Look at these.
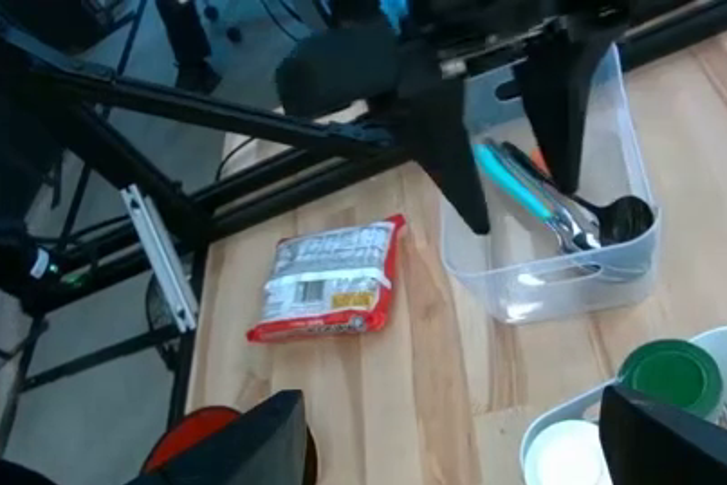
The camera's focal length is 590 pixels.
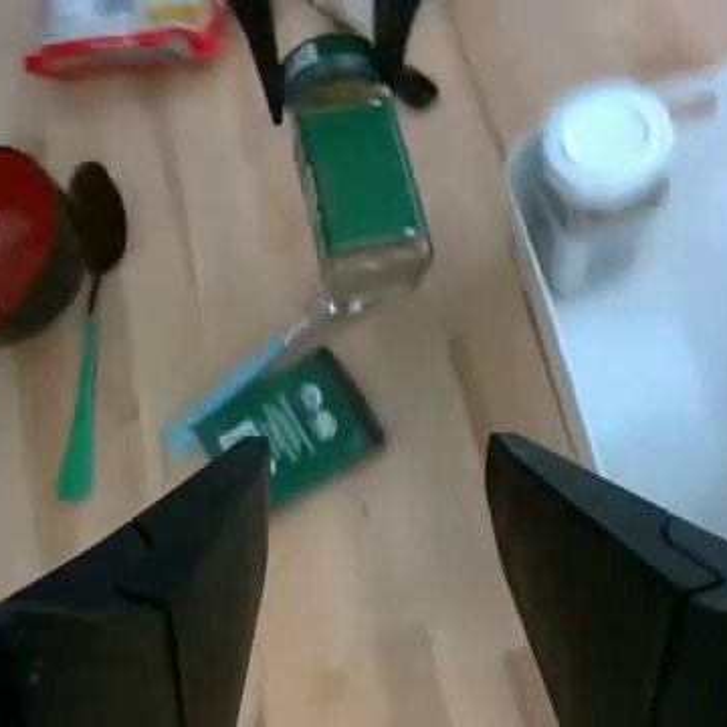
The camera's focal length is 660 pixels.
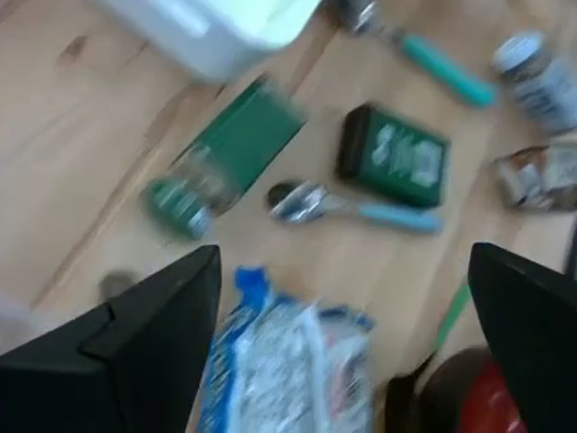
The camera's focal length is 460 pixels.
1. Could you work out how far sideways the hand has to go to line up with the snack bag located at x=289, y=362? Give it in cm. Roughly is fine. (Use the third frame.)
left 2 cm
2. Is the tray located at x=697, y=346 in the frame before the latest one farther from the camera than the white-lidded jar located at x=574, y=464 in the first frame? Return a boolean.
true
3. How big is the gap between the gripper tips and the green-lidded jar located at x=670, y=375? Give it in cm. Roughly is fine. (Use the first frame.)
19 cm
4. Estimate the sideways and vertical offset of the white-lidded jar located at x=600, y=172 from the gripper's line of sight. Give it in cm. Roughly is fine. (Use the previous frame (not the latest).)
right 9 cm, up 4 cm
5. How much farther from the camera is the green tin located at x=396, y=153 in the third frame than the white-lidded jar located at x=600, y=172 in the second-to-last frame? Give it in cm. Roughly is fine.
10 cm
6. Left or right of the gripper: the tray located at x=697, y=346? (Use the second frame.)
right
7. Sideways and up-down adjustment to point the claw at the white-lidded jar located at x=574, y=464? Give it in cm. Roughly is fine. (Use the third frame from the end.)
right 6 cm, down 10 cm
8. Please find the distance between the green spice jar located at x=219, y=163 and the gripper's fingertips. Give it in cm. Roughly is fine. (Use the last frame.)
16 cm
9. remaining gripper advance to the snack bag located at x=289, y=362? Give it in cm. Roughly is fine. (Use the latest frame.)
10 cm
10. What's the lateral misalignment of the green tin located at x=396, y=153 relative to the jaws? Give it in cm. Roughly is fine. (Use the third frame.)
right 6 cm
